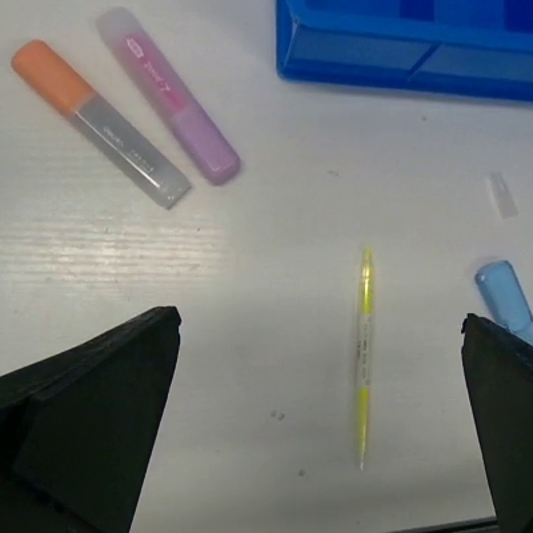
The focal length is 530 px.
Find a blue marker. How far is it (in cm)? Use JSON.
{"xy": [496, 280], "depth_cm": 35.7}
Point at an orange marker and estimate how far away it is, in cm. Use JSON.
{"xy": [43, 69], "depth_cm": 29.1}
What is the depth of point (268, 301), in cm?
33.2
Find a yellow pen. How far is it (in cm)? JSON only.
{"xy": [367, 279], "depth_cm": 34.7}
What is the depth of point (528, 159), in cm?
38.3
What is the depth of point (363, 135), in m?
0.353
